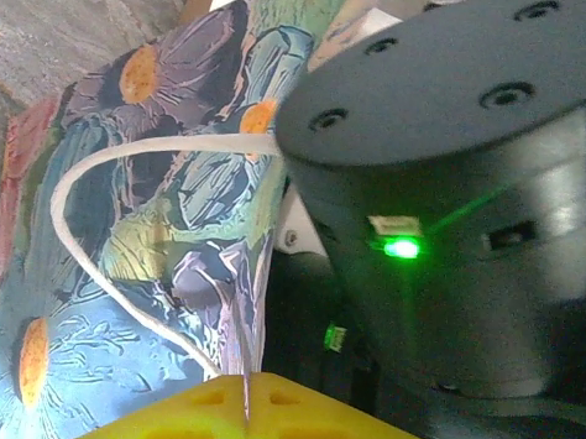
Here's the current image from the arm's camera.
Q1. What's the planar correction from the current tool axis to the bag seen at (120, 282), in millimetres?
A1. Left 44 millimetres / down 24 millimetres.

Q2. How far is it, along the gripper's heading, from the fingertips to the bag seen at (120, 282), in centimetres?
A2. 7.9 centimetres.

